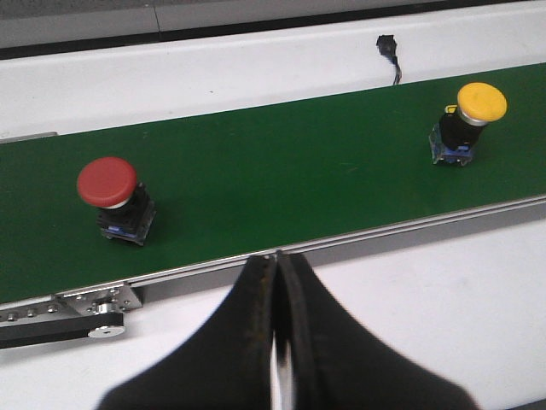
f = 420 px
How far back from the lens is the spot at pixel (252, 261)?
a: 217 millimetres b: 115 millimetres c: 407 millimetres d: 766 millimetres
b: 115 millimetres
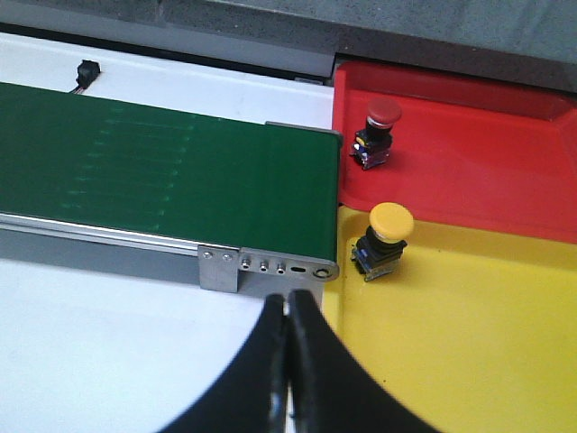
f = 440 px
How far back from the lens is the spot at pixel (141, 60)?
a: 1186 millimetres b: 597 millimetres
b: 597 millimetres
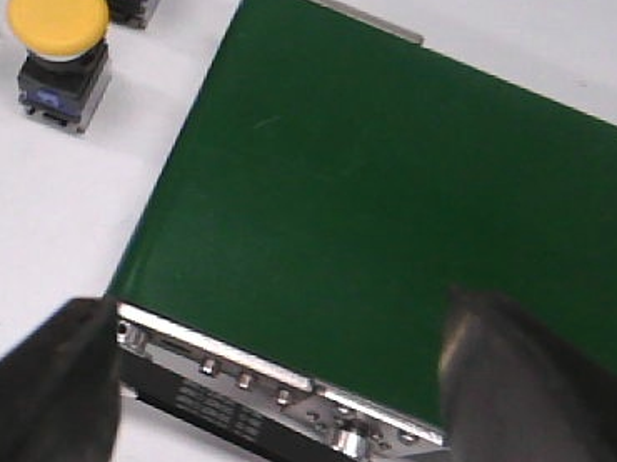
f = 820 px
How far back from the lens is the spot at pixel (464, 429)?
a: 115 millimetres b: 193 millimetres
a: 115 millimetres
